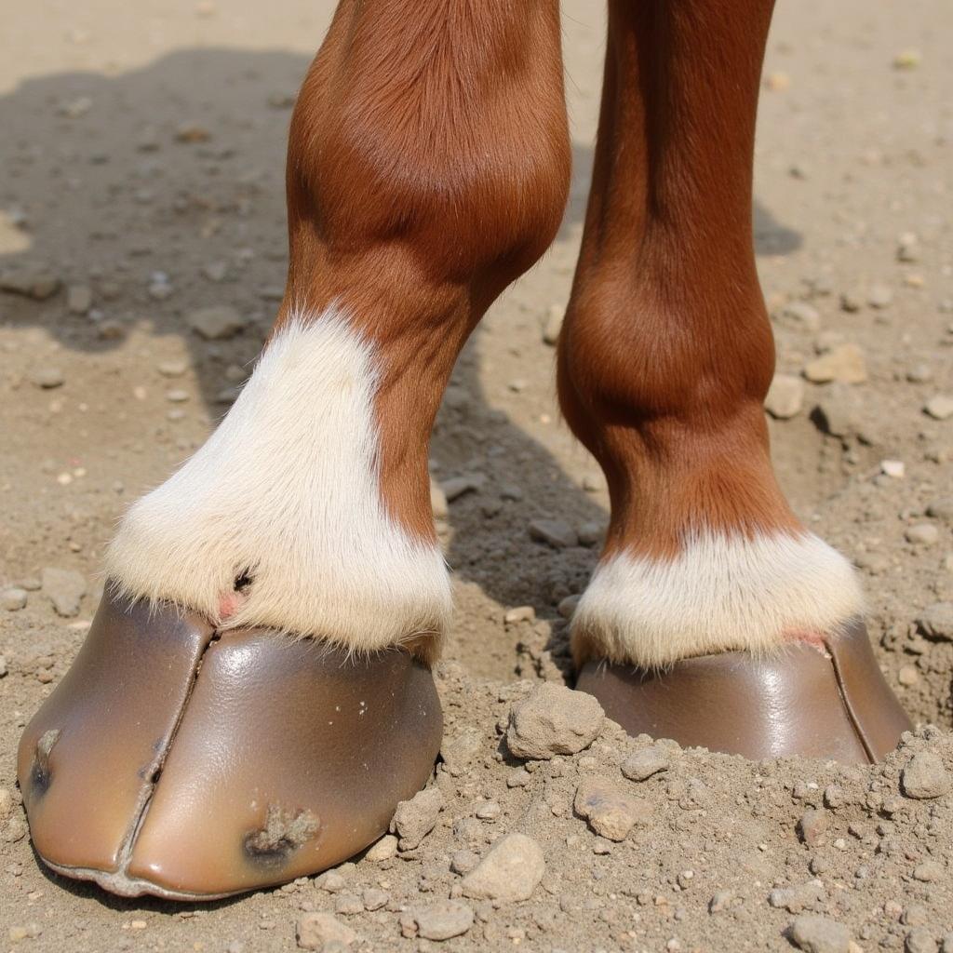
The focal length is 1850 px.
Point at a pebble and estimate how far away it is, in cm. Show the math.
Position in the image: (553, 722)
Opposite edges: (506, 735), (601, 710)
Size in the image = √((601 − 506)² + (735 − 710)²) = 98 px
True size ≈ 3.0 cm
Depth = focal length × true size / size in the image = 1850 × 3.0 / 98 = 56.6 cm
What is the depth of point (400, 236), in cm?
52.2
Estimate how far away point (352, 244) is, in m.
0.525
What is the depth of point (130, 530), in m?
0.539
